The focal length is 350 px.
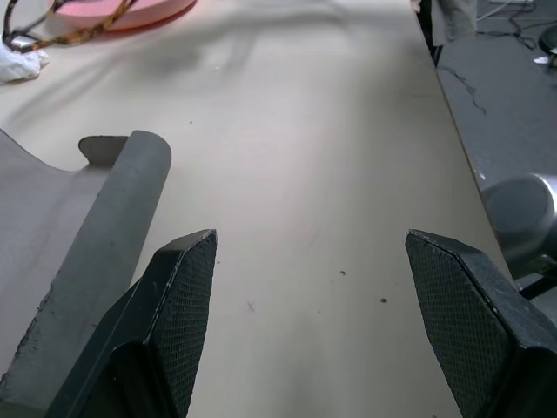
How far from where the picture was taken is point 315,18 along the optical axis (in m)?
0.35

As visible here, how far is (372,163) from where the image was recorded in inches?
8.10

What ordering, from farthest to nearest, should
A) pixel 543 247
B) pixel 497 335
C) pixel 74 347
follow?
pixel 543 247 > pixel 74 347 > pixel 497 335

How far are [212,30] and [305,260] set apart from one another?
0.29 m

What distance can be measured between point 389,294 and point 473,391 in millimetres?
84

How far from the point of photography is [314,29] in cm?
33.5

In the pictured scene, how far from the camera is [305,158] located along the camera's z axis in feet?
0.70

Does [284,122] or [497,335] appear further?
[284,122]

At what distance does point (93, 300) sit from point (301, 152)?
14.0cm

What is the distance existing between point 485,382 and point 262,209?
0.14 meters

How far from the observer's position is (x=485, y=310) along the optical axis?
6.4 centimetres

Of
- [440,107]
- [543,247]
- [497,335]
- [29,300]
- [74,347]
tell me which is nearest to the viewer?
[497,335]

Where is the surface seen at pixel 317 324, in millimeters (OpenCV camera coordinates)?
(16, 48, 145)

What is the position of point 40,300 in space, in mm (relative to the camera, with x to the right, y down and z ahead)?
(-116, 44, 164)

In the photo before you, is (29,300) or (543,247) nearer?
(29,300)

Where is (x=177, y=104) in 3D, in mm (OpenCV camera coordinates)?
(-79, -84, 267)

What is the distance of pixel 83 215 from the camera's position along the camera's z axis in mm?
197

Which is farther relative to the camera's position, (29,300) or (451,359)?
(29,300)

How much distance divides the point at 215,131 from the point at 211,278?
16.0 cm

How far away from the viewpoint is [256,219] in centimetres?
18.5

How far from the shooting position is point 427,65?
274 mm

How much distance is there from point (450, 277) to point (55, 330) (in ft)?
0.42

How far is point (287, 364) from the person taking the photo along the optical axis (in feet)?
0.44
